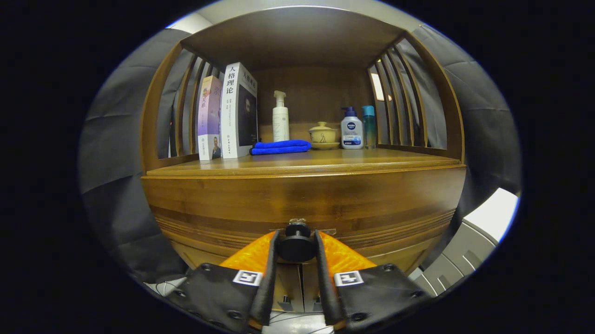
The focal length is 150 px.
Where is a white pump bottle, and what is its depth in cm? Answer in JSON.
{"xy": [280, 110], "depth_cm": 37.0}
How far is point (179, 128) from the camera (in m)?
0.244
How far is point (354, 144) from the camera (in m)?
0.394
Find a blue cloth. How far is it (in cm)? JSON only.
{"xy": [288, 146], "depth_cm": 33.9}
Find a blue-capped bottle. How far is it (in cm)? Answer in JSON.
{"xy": [366, 109], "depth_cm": 35.6}
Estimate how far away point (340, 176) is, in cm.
14.7
